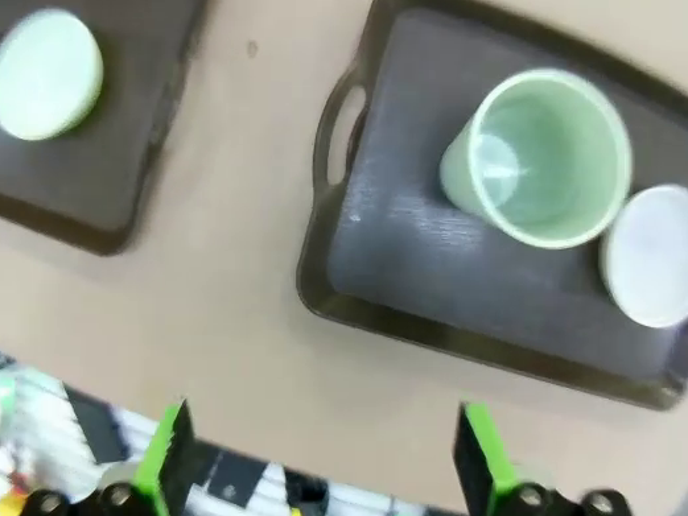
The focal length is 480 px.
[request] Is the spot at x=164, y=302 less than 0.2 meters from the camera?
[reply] no
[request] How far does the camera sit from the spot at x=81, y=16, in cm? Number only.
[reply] 37.5
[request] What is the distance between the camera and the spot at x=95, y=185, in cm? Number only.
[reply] 39.5
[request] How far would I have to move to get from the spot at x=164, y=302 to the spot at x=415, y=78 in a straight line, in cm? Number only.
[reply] 29.0
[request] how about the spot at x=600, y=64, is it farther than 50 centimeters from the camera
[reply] no
